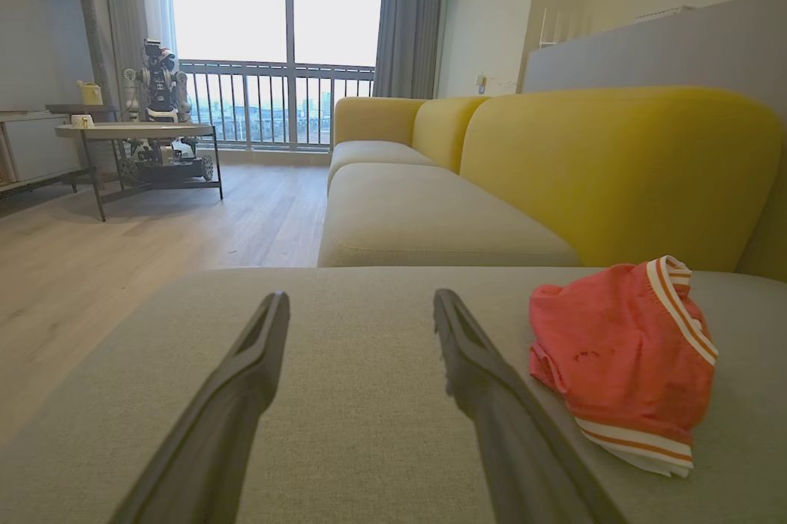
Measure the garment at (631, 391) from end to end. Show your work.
True size ≈ 16.9 cm
Edge pixels: (599, 273), (654, 471)
Size in the image = sqrt((654 - 599)^2 + (471 - 273)^2) = 205 px
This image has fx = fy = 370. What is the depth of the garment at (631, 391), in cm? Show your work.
Distance from the camera = focal length * true size / size in the image = 370 * 16.9 / 205 = 30.5 cm
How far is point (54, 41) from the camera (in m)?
2.53
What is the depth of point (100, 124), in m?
2.04
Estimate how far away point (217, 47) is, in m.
3.56
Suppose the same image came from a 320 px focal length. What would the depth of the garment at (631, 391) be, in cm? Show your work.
Distance from the camera = focal length * true size / size in the image = 320 * 16.9 / 205 = 26.4 cm
